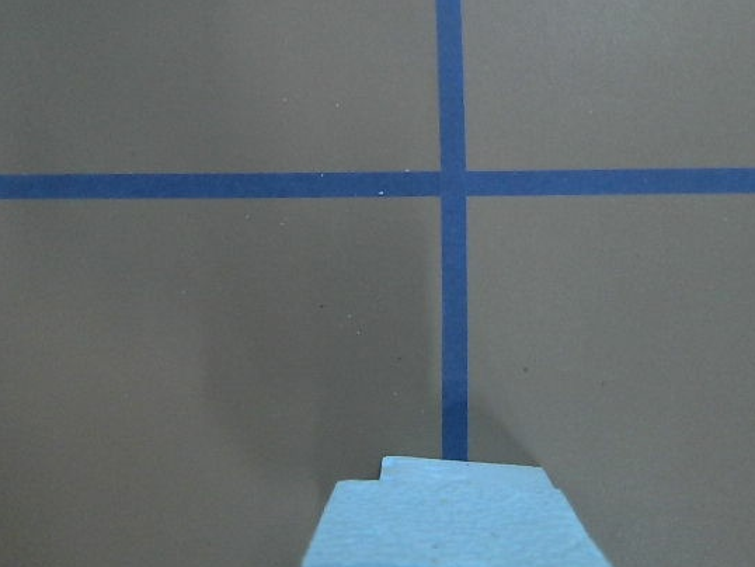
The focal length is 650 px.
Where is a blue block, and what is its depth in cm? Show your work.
Pixel: (437, 519)
Edge pixels: (322, 519), (577, 519)
Size in pixels = 577 − 322 = 255 px
Physical size ≈ 6.6 cm
Distance = focal length × physical size ÷ size in pixels = 650 × 6.6 ÷ 255 = 16.8 cm
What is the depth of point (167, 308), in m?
0.246
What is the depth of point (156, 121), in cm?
24.8
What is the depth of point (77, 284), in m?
0.247
